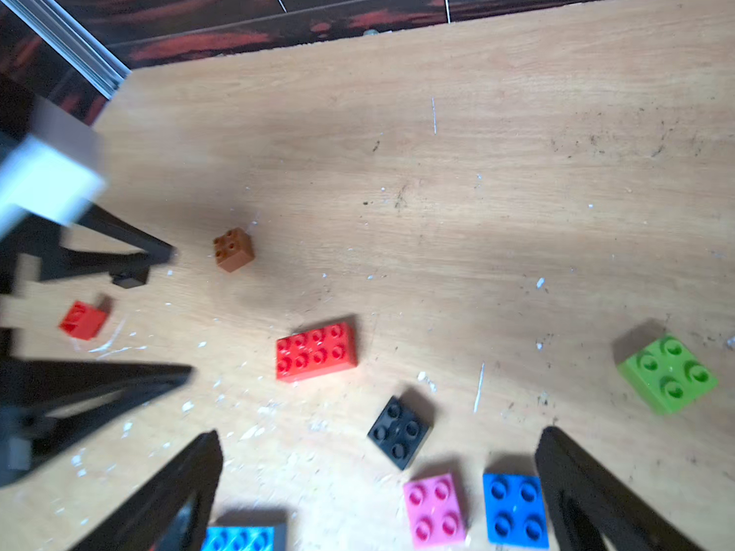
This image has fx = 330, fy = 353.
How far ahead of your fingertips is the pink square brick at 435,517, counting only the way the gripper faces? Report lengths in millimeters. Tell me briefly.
About 51mm, forward only.
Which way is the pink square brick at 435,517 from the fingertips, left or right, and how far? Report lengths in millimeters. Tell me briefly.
It comes to 38mm to the right.
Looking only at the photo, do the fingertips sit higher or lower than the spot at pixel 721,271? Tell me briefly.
The fingertips are lower in the photo.
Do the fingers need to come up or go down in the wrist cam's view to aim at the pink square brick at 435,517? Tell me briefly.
Down, toward the pink square brick at 435,517.
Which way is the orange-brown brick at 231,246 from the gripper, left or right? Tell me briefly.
Left, no doubt.
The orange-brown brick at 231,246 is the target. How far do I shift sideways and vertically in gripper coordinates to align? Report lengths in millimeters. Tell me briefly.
Move 145mm to the left and 54mm down.
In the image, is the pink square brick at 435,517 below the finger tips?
Yes.
